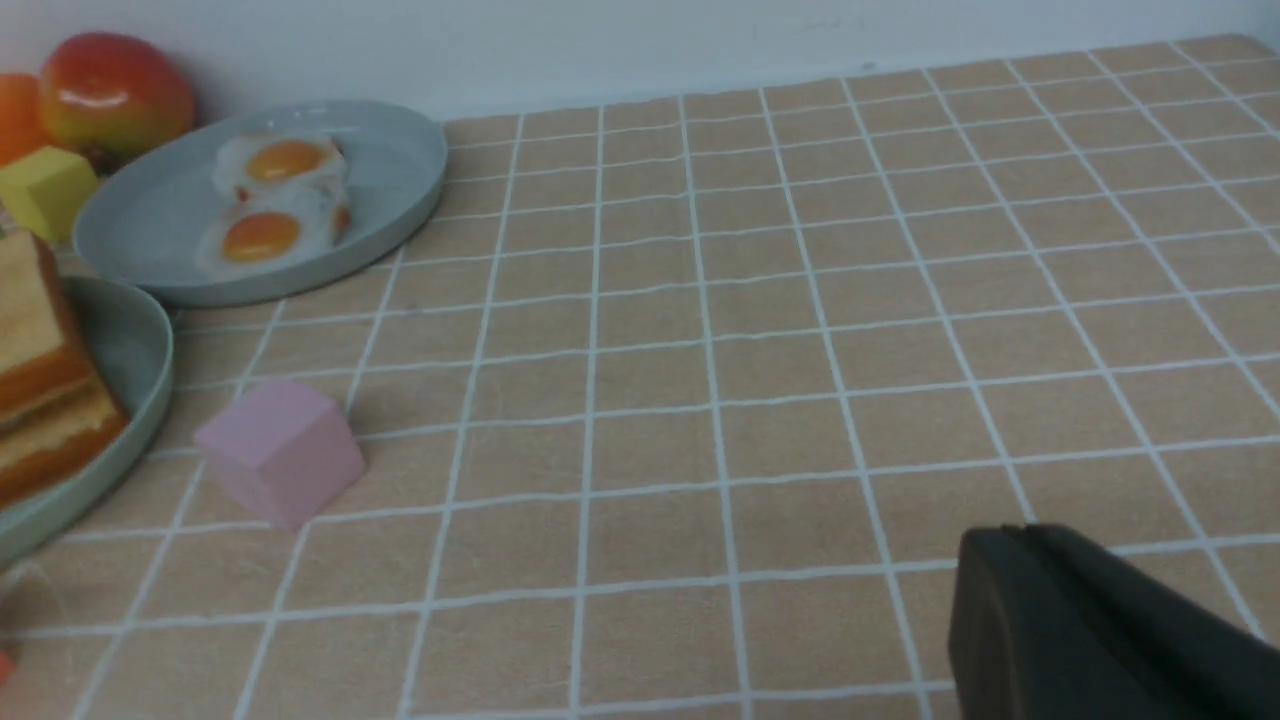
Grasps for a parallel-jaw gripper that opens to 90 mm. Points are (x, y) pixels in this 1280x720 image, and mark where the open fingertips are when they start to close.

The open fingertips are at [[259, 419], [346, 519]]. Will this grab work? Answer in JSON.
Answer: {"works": true}

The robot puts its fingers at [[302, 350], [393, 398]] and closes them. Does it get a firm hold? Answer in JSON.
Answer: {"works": false, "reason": "misses"}

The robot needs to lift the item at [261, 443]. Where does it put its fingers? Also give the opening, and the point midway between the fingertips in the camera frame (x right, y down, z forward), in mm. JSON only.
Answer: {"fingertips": [[184, 511], [362, 410]], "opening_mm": 68, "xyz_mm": [-137, 30, 327]}

